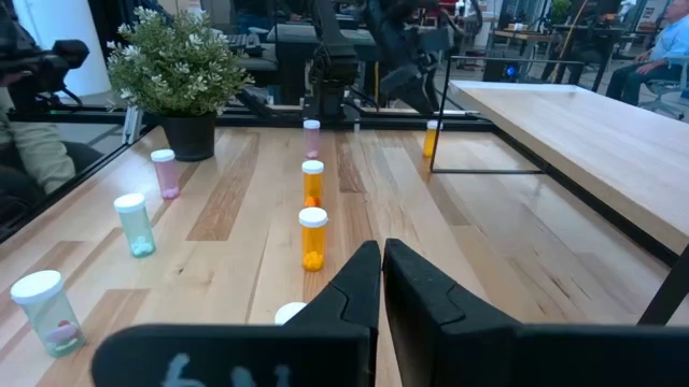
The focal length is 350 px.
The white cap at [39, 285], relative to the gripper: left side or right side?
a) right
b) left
b
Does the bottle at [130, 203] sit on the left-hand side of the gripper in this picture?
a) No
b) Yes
b
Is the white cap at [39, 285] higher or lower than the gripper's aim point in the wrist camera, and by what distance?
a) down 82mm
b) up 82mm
a
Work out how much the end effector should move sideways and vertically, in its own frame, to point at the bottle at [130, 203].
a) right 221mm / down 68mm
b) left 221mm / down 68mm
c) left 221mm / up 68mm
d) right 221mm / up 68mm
b
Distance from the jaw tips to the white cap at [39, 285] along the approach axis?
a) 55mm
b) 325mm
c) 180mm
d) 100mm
d
